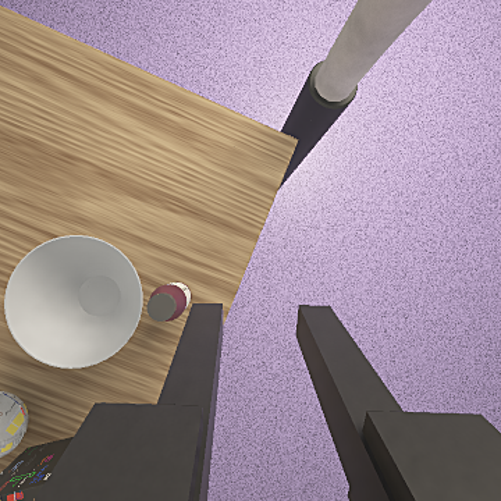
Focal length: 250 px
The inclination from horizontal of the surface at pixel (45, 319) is 54 deg.
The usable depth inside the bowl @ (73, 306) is 0.074 m.
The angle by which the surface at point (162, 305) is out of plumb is 90 deg.
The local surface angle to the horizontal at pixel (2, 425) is 0 deg.
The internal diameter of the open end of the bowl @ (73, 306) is 0.168 m.
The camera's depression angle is 79 deg.
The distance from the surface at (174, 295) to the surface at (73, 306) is 0.200 m.
